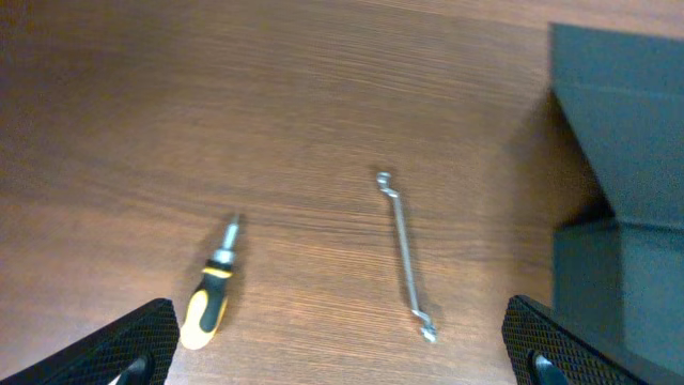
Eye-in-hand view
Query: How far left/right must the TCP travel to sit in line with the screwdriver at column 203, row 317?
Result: left: 11.8 centimeters
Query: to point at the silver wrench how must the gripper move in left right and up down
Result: right: 7.9 centimeters; down: 17.7 centimeters
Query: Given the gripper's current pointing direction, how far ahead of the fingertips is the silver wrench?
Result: ~15.7 centimeters
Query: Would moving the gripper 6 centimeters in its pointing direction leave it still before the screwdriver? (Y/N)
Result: Y
